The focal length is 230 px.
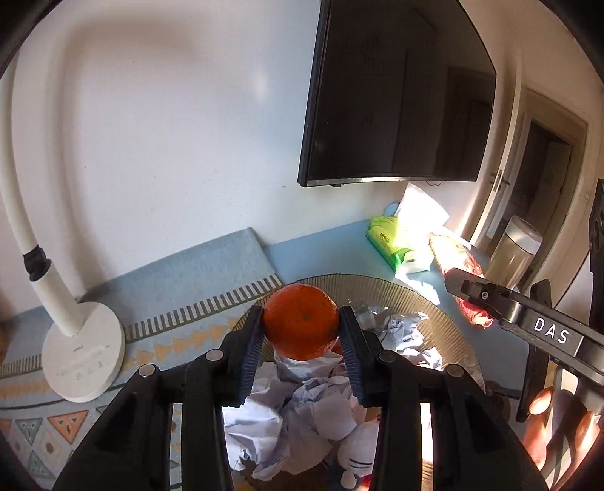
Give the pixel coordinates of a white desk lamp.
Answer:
[81,359]

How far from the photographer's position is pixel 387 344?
22.1cm

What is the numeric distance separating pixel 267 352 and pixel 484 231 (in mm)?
1885

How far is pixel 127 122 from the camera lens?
0.188m

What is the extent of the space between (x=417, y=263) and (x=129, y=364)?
50.7 cm

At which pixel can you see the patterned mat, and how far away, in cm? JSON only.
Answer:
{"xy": [181, 314], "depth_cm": 28.6}

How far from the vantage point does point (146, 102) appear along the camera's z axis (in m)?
0.189

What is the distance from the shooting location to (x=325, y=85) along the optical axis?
0.694 feet

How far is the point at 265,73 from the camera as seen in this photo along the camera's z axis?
0.828ft

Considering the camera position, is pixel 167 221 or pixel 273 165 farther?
pixel 273 165

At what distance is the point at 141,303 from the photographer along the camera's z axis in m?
0.279

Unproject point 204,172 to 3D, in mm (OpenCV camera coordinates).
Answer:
(-132, -111, 293)

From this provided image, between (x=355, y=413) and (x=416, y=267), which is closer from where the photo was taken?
(x=355, y=413)

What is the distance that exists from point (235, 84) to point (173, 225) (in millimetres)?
219

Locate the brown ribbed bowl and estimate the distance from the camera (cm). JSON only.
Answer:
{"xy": [408, 298], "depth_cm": 26.7}

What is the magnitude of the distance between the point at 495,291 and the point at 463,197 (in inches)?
50.91

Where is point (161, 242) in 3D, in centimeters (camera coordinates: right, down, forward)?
(-20.9, -1.4, 30.6)

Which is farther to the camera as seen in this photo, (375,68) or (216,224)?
(216,224)

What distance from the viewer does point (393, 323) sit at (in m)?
0.234

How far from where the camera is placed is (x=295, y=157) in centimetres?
36.6

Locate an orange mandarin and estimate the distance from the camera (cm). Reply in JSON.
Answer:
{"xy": [301, 321], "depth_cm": 10.1}
